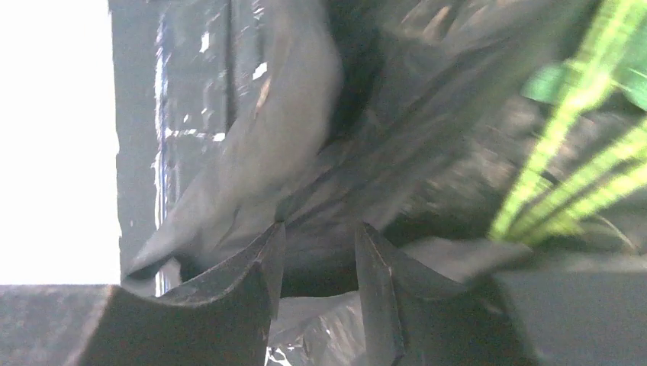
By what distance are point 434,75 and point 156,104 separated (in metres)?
0.231

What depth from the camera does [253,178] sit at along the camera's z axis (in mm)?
250

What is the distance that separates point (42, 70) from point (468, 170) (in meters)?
0.411

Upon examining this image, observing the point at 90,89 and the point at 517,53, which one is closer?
the point at 517,53

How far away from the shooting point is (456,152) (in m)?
0.208

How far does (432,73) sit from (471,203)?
8.6 cm

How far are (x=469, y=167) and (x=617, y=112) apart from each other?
0.078 meters

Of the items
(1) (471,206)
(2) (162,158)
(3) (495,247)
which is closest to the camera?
(3) (495,247)

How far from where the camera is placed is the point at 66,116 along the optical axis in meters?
0.327

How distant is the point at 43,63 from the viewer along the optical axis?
331 millimetres

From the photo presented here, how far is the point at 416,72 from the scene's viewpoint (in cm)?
21.3

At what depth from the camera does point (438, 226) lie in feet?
0.713

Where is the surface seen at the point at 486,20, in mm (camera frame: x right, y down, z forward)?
(94, -96, 189)

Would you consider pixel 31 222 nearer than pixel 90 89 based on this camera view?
No

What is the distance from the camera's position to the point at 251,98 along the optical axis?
258mm

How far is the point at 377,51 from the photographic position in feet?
0.729

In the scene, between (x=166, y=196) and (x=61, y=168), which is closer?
(x=166, y=196)

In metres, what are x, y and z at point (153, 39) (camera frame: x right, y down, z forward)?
(-0.146, -0.126, 0.280)

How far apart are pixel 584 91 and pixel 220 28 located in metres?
0.247

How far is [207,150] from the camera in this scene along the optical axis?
27.8 cm

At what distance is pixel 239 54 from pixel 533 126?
21.1 cm

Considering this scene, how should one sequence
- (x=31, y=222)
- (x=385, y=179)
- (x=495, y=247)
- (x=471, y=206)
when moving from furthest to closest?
1. (x=31, y=222)
2. (x=385, y=179)
3. (x=471, y=206)
4. (x=495, y=247)

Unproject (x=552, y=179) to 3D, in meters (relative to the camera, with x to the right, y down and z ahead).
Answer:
(0.131, -0.004, 0.188)
